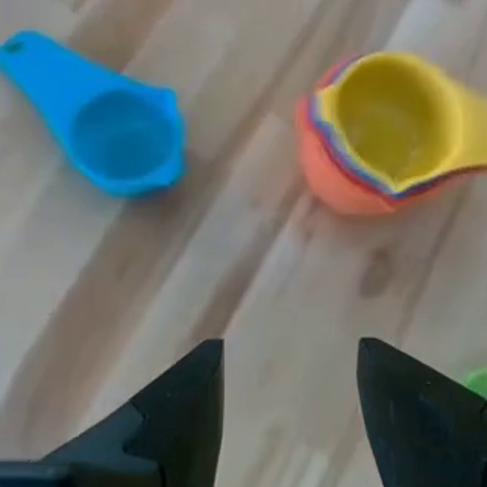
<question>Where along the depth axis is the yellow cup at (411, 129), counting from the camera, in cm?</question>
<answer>28.5 centimetres</answer>
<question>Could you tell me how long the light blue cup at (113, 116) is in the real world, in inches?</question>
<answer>4.0 inches</answer>
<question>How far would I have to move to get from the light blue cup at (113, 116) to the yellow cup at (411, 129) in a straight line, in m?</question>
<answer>0.172 metres</answer>
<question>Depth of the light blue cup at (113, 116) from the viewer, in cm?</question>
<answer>27.7 centimetres</answer>
